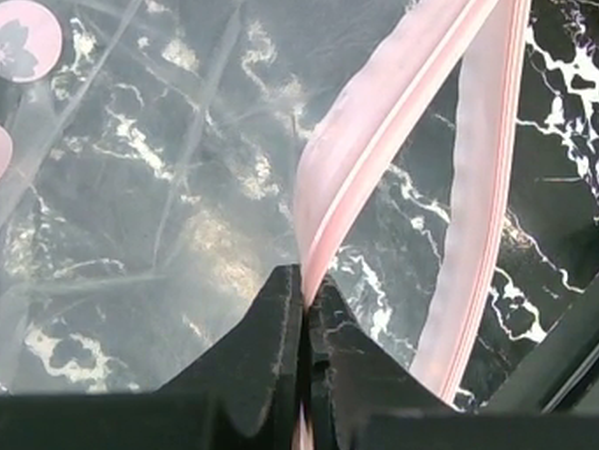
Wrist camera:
**Depth check: which is nearer the camera, the zipper @ <359, 150> or point <378, 354>?
A: point <378, 354> B: the zipper @ <359, 150>**
A

**Depth to point <32, 67>, please.
A: 0.483 meters B: 0.332 meters**
B

**how far apart the zipper @ <359, 150> and point <389, 297>
A: 0.237 meters B: 0.506 meters C: 0.052 meters D: 0.111 meters**
A

**what's the real distance point <385, 292> to point <113, 180>
A: 0.081 meters B: 0.150 meters**
B

**Check whether the distance from the camera to point <385, 292> is below 0.2 meters.
A: Yes B: No**
B

**Distance, point <427, 238> to point <378, 354>?
A: 0.278 meters B: 1.072 meters C: 0.546 meters D: 0.141 meters**
A

